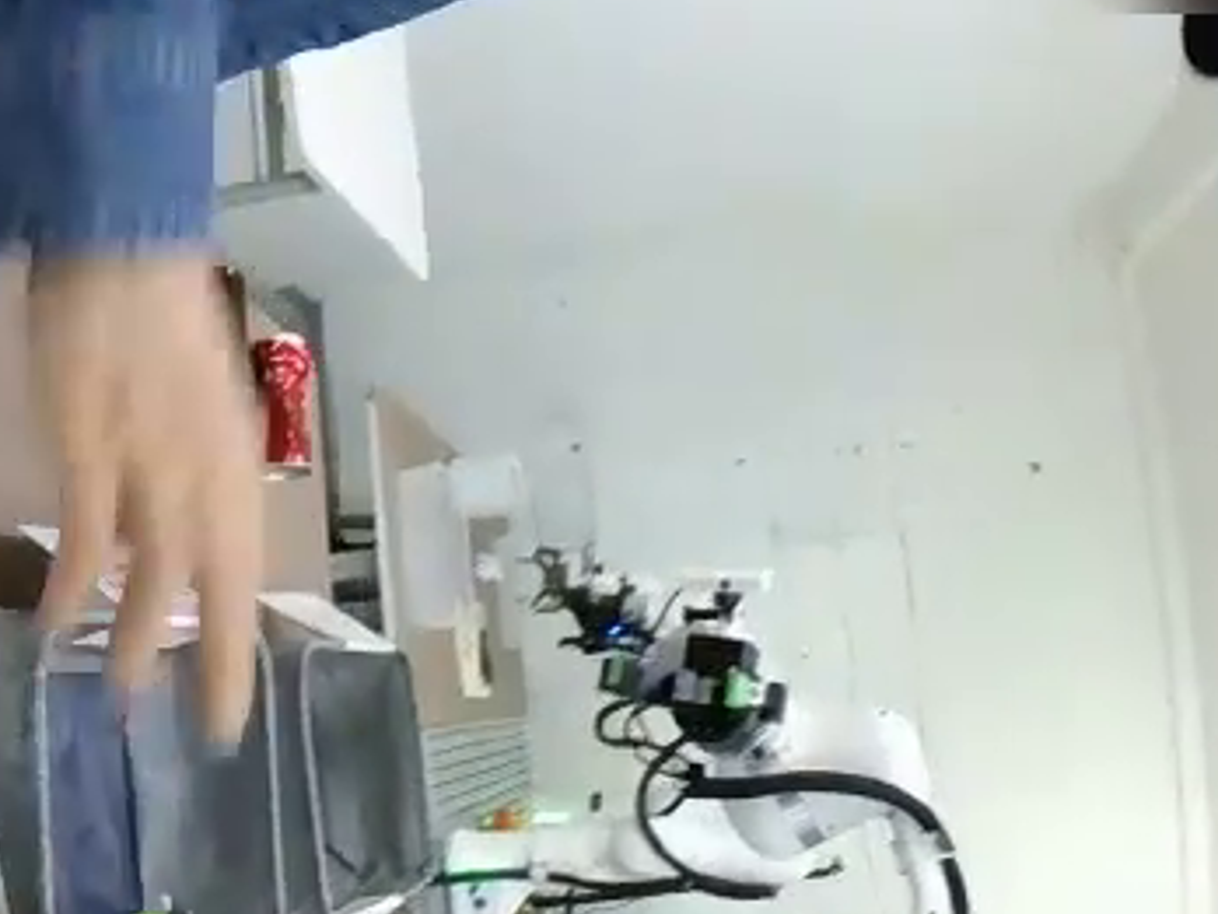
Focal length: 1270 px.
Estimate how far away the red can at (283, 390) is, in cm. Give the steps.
Actual span ≈ 13.1 cm
Opposite edges: (283, 334), (283, 474)
Span in the image = 474 - 334 = 140 px
Distance from the camera = focal length · actual span / span in the image = 1270 · 13.1 / 140 = 118.8 cm
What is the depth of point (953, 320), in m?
3.39
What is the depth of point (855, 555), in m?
3.46
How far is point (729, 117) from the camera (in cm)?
308.8
